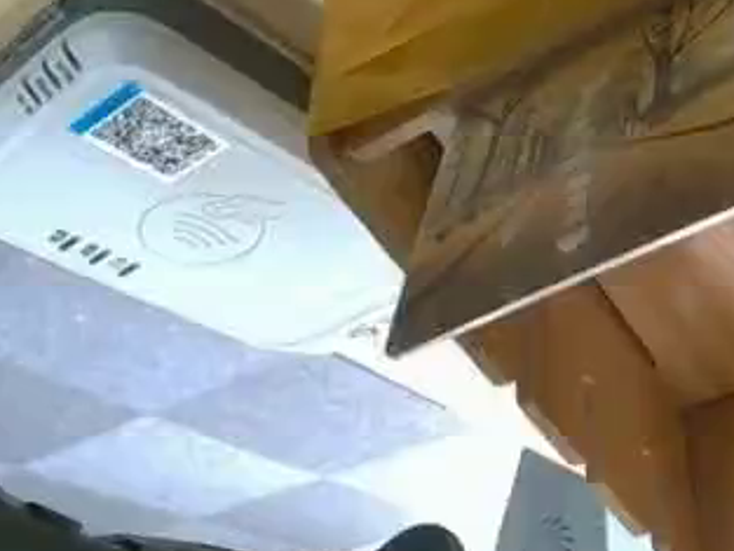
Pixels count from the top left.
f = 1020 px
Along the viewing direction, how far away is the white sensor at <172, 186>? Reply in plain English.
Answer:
Relative to the camera, the white sensor at <172, 186> sits at a depth of 25.0 centimetres.
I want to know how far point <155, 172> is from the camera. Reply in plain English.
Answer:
Relative to the camera, point <155, 172> sits at a depth of 24.7 centimetres.
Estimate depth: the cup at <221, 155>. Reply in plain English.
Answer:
I can't find the cup in this picture.
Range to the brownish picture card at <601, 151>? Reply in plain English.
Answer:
In camera coordinates, the brownish picture card at <601, 151> has a depth of 12.2 centimetres.
